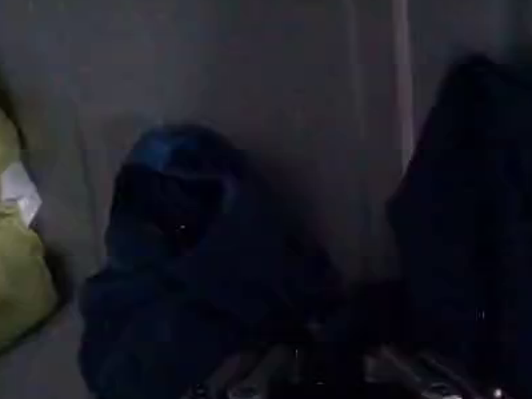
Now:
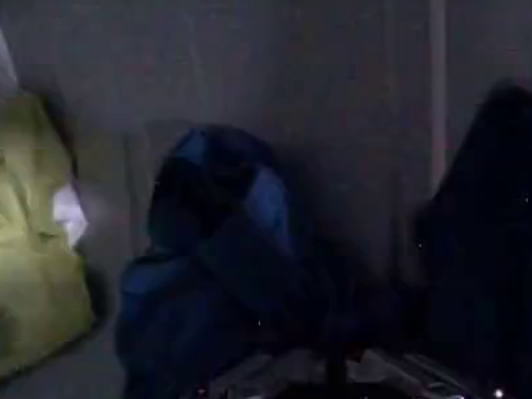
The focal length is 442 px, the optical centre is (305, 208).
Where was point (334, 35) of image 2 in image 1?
out of view
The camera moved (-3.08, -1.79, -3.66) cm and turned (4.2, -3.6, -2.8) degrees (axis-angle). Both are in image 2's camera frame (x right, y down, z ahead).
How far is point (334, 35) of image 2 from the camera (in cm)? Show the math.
Match in image 1: out of view, so can't triangulate
Depth by eye ≈ 19.1 cm
